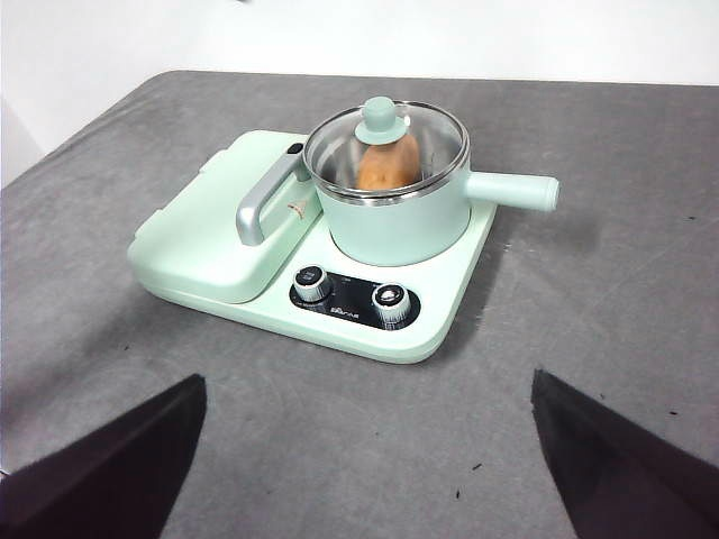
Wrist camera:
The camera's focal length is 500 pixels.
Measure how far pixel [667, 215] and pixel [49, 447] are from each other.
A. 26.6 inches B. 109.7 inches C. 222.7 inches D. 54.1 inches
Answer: A
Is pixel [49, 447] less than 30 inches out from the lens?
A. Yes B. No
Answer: A
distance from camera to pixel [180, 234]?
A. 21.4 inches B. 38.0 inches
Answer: A
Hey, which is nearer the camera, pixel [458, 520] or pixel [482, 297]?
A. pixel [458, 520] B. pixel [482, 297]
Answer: A
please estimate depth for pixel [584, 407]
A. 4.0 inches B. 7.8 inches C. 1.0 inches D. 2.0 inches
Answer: A
